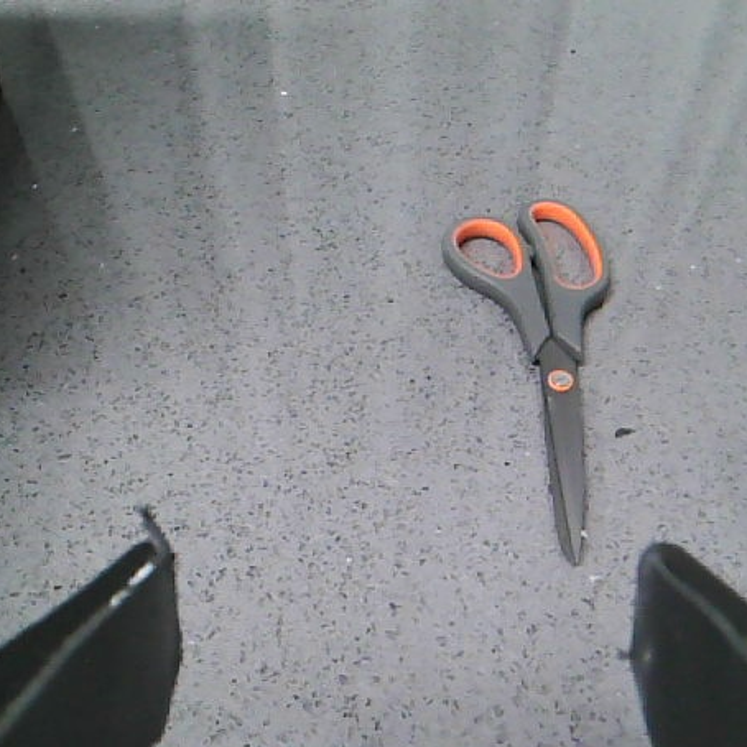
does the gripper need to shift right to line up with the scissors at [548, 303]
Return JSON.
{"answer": true}
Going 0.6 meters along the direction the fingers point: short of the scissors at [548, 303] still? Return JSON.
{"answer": false}
